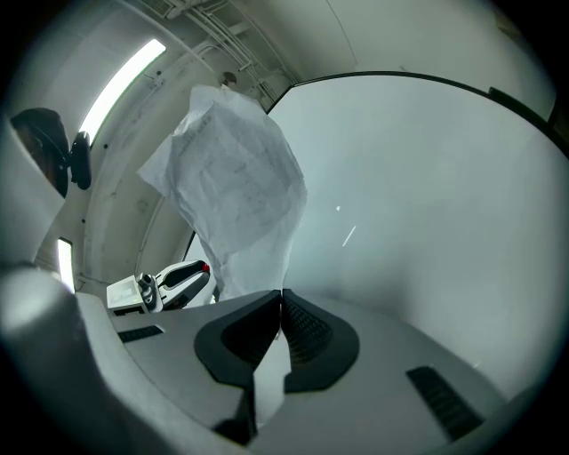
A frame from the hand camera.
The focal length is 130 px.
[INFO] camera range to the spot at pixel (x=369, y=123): 16.2 centimetres
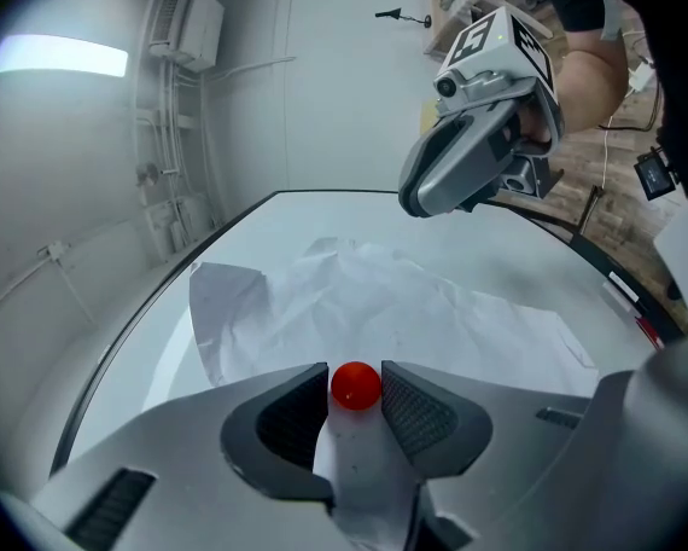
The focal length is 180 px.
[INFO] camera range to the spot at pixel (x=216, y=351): 10.9 centimetres
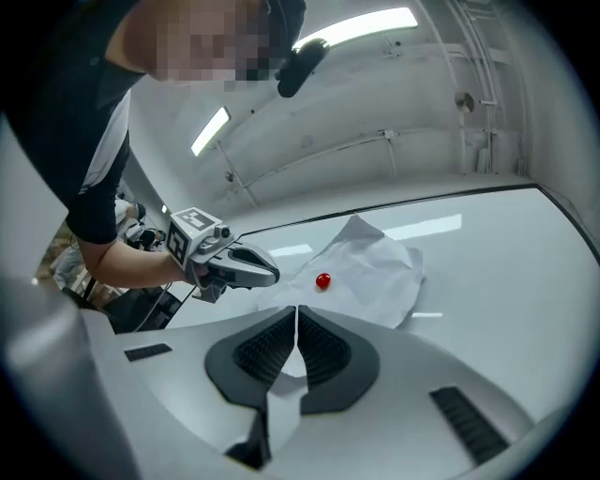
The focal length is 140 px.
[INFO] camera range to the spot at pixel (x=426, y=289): 15.2 centimetres
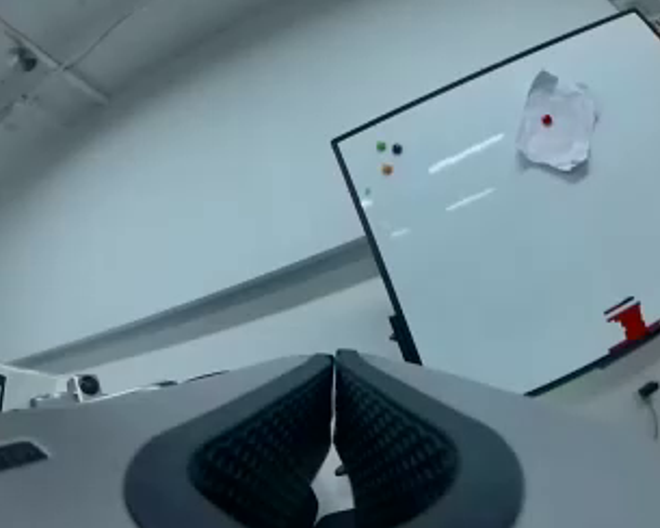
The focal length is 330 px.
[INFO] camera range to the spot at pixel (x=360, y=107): 141.7 centimetres
